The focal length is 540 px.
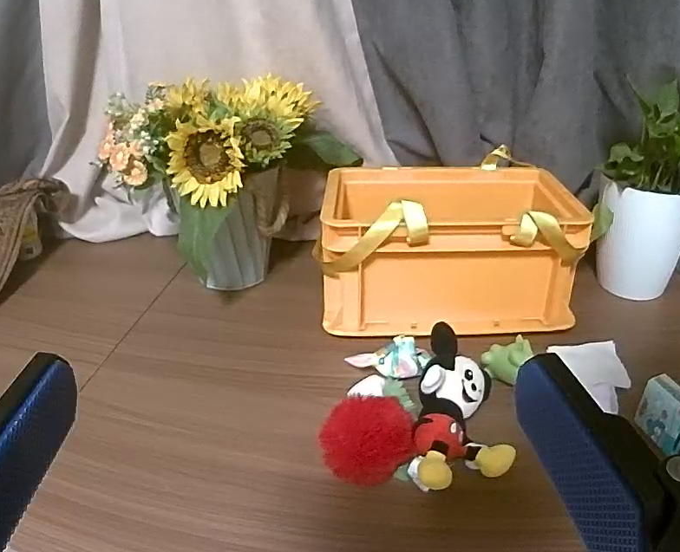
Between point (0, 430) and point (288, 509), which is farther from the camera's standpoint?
point (288, 509)

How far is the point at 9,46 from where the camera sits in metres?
0.698

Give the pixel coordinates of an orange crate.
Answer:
(446, 276)

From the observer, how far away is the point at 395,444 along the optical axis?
395 millimetres

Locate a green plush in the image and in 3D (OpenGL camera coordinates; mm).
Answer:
(506, 358), at (160, -82, -492)

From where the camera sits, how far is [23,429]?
0.079 metres

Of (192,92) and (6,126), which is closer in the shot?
(192,92)

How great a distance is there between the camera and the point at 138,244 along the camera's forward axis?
2.685ft

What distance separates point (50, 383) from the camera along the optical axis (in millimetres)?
90

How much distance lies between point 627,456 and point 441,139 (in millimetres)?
699

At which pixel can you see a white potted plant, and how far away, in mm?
(650, 206), 559 mm

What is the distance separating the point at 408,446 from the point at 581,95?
514 millimetres

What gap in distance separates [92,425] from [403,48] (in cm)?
59.9

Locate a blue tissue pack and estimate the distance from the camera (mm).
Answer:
(671,418), 390 mm

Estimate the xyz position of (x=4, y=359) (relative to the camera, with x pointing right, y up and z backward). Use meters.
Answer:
(-0.388, -0.110, -0.533)

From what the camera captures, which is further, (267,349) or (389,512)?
(267,349)

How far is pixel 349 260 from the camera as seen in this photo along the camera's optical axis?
53.4cm

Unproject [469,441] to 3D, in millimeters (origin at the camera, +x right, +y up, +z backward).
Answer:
(112, -144, -435)

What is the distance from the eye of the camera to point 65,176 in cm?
80.6

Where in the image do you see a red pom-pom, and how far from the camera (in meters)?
[363,436], 0.392 meters

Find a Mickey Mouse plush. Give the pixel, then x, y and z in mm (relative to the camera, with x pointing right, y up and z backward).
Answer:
(454, 410), at (97, -114, -432)

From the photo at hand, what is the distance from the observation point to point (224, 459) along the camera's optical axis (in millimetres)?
432

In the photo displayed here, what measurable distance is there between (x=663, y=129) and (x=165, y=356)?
63.4cm
